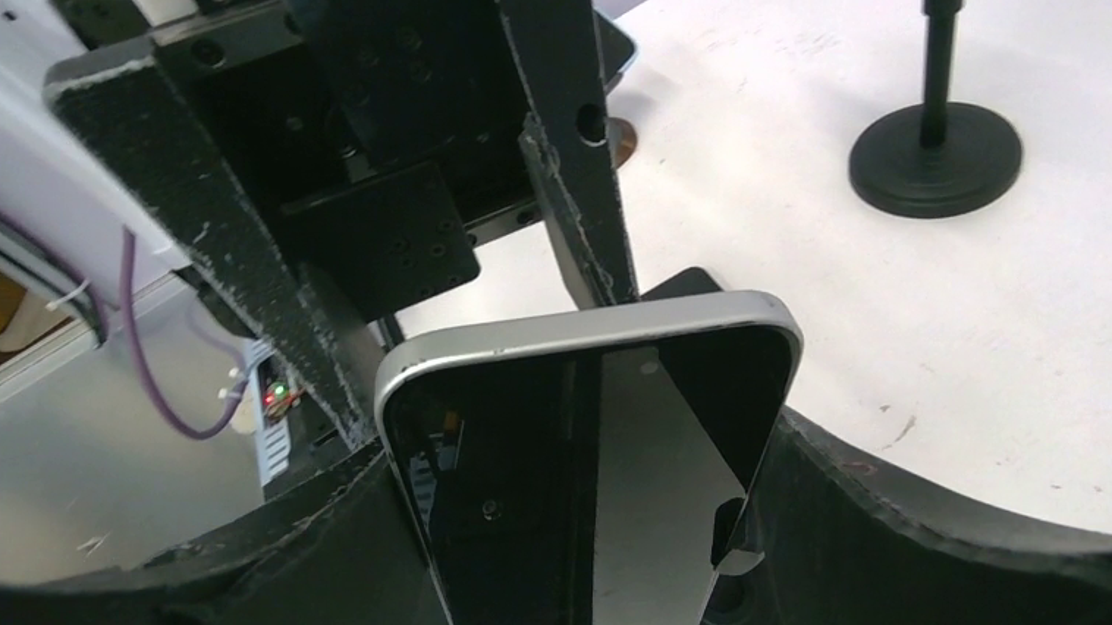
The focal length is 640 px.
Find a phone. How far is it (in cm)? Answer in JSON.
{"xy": [575, 424], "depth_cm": 10.4}
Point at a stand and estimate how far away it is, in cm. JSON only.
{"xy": [939, 153], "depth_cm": 44.2}
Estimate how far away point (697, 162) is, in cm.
55.2
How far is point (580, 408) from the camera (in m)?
0.102
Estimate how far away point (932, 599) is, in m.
0.061
